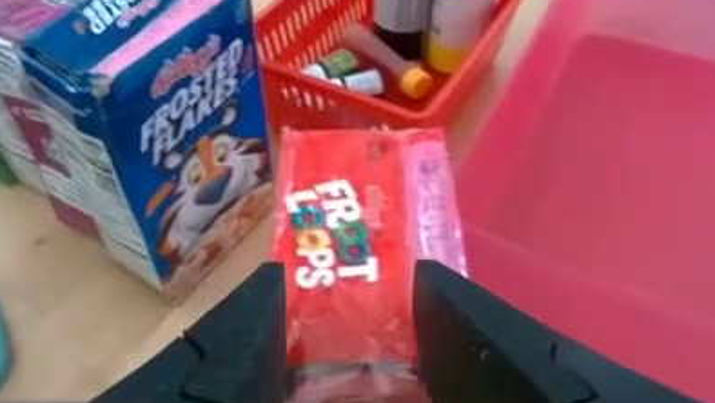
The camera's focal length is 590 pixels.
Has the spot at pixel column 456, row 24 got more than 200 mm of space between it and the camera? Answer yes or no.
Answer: Yes
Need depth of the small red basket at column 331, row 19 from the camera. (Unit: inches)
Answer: 14.0 in
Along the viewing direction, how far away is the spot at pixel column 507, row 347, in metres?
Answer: 0.074 m
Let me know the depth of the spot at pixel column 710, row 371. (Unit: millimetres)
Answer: 234 mm
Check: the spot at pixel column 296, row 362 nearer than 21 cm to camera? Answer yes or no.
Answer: Yes
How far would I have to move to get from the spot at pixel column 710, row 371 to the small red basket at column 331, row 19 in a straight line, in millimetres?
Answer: 257 mm
